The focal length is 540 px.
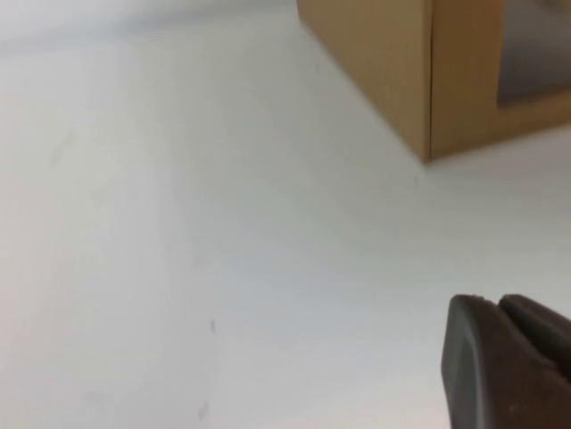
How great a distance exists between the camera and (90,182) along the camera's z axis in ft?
1.211

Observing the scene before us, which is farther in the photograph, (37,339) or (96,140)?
(96,140)

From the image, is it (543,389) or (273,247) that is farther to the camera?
(273,247)

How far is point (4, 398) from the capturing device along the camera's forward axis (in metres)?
0.249

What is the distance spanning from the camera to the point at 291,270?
0.930 ft

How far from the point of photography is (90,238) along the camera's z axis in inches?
12.90

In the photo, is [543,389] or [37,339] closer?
[543,389]

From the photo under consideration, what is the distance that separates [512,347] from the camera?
91 mm

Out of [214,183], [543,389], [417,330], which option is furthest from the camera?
[214,183]

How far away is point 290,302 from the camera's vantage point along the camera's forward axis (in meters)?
0.266

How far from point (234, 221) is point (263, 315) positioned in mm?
74

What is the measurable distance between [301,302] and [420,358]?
0.063 metres

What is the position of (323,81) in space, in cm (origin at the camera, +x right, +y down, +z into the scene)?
(2.8, -10.6, 41.8)

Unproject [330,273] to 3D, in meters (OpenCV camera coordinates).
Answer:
(0.022, 0.028, 0.278)

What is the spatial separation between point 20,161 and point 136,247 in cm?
15.5

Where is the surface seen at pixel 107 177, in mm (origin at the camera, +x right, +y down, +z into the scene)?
(-122, -28, 370)

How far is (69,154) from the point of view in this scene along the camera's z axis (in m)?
0.401

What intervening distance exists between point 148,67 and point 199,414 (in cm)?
35.5

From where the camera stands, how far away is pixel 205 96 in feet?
1.421

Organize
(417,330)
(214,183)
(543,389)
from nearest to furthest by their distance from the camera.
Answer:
(543,389) < (417,330) < (214,183)

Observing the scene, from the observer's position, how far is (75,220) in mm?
342

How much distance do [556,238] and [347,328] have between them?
0.378ft
